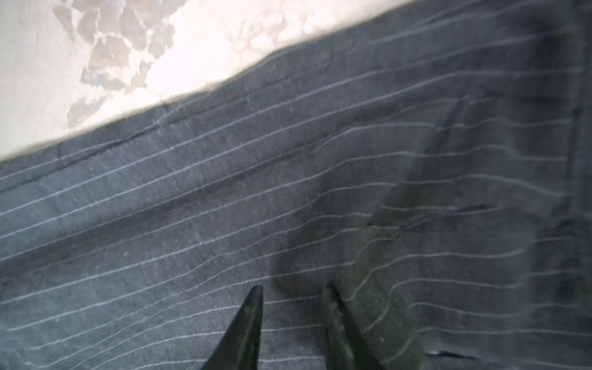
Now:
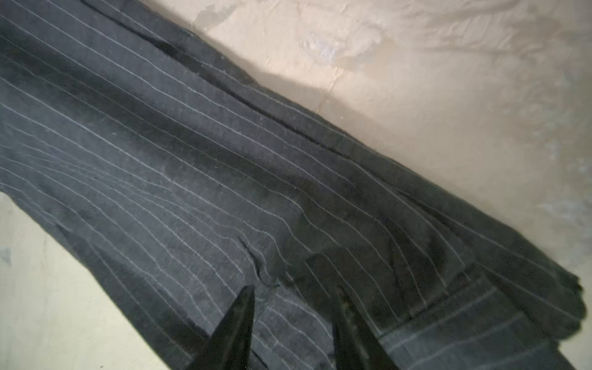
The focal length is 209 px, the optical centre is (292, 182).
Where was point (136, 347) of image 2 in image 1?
out of view
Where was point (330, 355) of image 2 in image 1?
out of view
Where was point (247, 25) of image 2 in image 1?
[116, 116]
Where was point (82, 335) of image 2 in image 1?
out of view
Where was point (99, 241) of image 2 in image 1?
out of view
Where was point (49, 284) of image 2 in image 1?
out of view
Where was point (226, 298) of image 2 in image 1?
out of view
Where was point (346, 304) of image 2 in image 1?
on the gripper
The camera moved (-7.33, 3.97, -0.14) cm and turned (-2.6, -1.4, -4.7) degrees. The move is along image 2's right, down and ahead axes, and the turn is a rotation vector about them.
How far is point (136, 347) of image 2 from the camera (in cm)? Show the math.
In image 1: out of view, so can't triangulate
Depth ≈ 17.3 cm
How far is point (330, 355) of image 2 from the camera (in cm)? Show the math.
In image 1: out of view, so can't triangulate
Depth ≈ 12.3 cm
